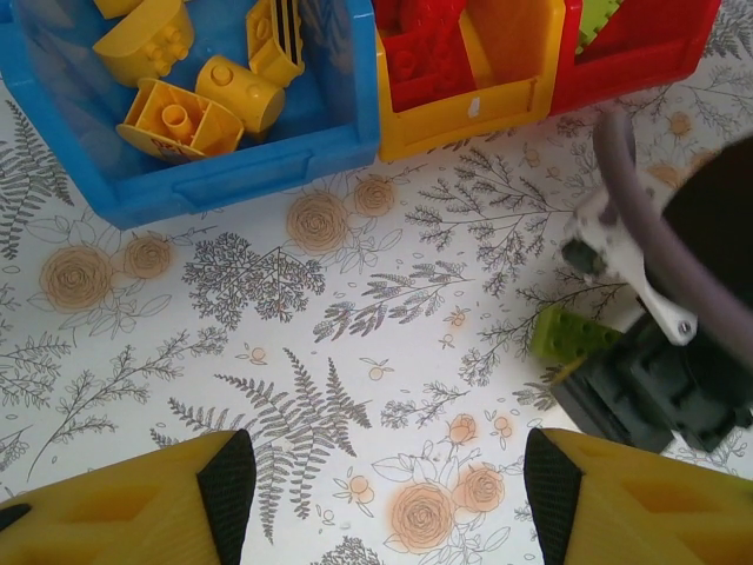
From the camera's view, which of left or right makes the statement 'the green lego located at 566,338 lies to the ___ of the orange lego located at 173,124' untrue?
left
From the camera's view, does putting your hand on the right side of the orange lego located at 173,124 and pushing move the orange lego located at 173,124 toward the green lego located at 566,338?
no
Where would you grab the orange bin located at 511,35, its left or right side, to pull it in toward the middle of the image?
left
